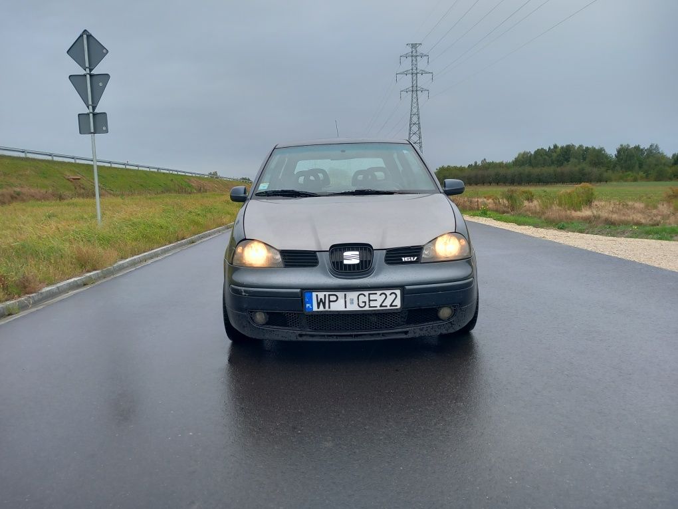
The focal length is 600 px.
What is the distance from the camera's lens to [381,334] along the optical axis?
399cm

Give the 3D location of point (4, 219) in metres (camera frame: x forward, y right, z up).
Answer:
(18.66, -10.38, 1.07)

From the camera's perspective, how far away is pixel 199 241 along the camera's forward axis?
49.0 ft

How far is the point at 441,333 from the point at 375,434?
127cm

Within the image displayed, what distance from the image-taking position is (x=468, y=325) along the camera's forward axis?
462cm

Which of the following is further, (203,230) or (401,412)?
(203,230)

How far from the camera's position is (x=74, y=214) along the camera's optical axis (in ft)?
69.3

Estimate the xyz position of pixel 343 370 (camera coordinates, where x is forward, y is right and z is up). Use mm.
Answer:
(4086, 29, -790)

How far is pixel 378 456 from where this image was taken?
2.81 m

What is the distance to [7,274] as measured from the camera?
7.20 meters

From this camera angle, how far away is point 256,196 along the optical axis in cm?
531

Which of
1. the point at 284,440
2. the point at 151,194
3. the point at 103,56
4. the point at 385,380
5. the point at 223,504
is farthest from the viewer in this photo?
the point at 151,194

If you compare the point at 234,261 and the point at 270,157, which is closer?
the point at 234,261

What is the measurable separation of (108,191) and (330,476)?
175 feet

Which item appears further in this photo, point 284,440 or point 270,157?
point 270,157

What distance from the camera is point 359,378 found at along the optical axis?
393cm

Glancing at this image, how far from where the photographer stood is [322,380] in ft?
12.8

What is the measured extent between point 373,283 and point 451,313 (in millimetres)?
628

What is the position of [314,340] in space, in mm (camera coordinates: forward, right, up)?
(3998, -166, -575)

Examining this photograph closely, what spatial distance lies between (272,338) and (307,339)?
10.3 inches

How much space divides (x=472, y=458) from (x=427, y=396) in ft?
2.80

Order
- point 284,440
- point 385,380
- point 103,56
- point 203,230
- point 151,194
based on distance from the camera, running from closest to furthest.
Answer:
point 284,440
point 385,380
point 103,56
point 203,230
point 151,194

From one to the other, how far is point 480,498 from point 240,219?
2847 millimetres
